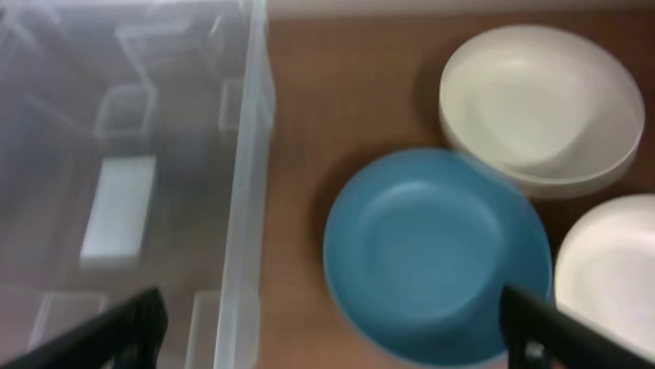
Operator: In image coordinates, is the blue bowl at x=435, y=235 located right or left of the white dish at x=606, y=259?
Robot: Left
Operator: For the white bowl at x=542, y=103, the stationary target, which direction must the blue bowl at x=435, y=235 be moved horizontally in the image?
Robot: Right
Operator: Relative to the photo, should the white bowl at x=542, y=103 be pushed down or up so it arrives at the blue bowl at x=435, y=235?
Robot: Down
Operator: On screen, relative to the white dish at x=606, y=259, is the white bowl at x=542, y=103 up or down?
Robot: Up
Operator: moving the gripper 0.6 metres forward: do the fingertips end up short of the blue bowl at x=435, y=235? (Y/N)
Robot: N
